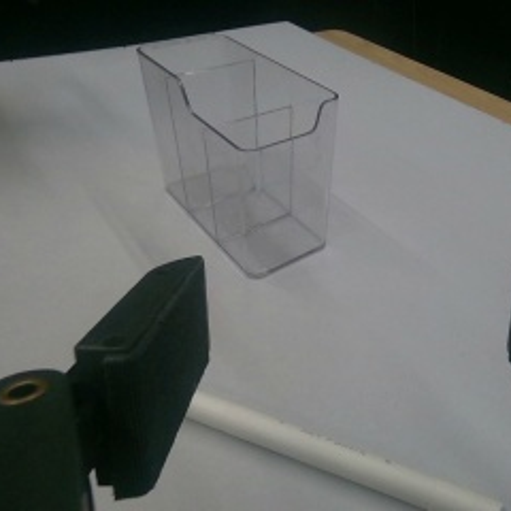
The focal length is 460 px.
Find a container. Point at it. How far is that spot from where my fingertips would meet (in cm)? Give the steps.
Where the fingertips would meet: pixel (344, 282), depth ≈ 11.2 cm
Container: pixel (260, 196), depth ≈ 24.7 cm
Ahead = object depth − fingertip depth = 24.7 − 11.2 = 13.5 cm
Right of the fingertips ≈ -3.4 cm
Down from the fingertips ≈ -3.8 cm
Straight-line distance = √(ahead² + right² + down²) = √(13.5² + (-3.4)² + (-3.8)²) = 14.4 cm
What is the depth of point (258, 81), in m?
0.29
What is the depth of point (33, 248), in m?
0.29
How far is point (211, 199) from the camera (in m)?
0.28
